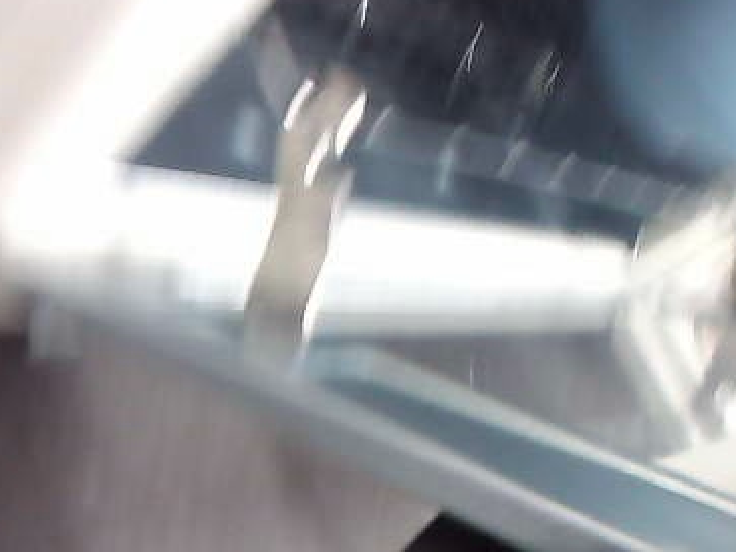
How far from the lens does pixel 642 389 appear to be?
471 mm

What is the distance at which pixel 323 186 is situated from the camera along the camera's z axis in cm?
21.0

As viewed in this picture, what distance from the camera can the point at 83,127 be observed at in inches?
6.39

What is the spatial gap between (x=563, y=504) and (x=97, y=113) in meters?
0.10

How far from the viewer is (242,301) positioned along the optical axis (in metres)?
0.21

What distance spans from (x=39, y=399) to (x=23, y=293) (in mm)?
59

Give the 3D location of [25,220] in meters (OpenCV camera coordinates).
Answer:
(-0.062, -0.010, 0.179)

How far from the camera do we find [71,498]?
0.755 ft

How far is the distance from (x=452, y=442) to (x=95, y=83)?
3.25 inches

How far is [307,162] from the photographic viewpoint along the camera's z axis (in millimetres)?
210

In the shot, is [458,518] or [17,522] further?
[17,522]

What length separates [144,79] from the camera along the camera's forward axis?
0.513ft

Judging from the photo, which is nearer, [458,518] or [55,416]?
[458,518]

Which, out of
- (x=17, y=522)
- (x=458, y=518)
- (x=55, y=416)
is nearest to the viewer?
(x=458, y=518)

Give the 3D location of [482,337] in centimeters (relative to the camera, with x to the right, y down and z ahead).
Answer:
(4.9, 2.6, 39.1)

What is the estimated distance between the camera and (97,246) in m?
0.19

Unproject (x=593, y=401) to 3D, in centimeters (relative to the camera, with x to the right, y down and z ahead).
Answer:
(10.8, 6.1, 42.9)

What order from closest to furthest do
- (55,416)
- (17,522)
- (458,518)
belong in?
(458,518)
(17,522)
(55,416)

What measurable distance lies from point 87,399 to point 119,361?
1.7cm

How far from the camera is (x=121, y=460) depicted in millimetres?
246

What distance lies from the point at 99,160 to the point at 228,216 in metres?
0.05

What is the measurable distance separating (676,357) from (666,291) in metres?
0.07
